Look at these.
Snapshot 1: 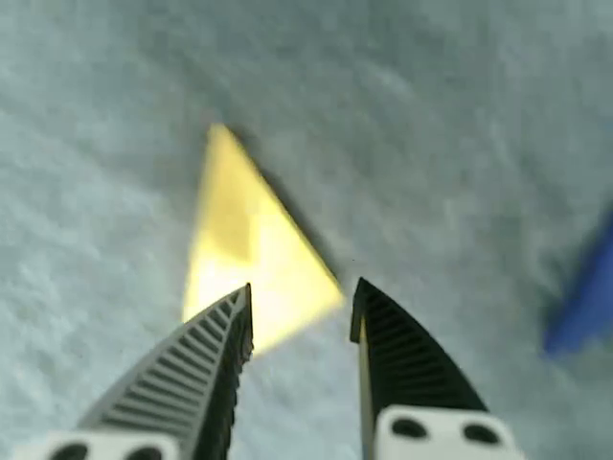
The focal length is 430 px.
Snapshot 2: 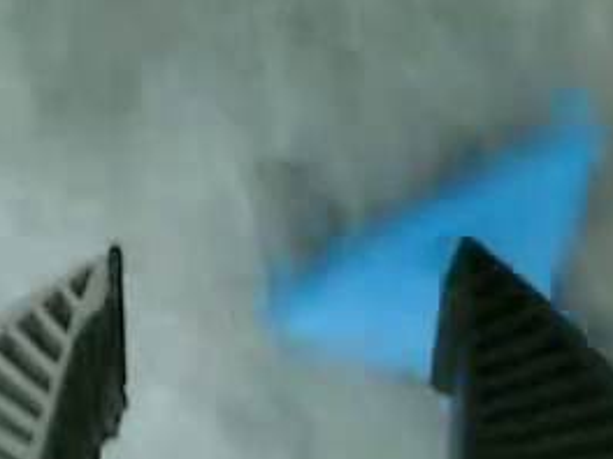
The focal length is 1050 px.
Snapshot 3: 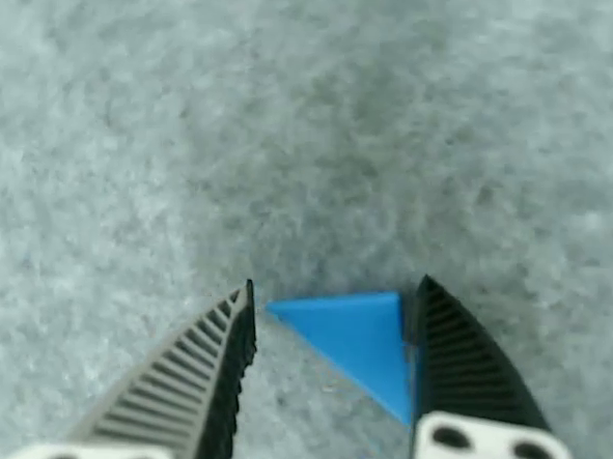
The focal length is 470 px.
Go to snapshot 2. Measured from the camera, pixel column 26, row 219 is 141 millimetres away.
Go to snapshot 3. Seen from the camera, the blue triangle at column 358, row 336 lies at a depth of 120 millimetres.
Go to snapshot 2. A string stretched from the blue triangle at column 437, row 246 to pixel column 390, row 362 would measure 17 millimetres.
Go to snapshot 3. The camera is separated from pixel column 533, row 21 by 114 millimetres.
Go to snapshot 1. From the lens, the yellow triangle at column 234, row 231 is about 129 millimetres away.
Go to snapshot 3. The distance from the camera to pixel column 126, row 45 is 126 millimetres.
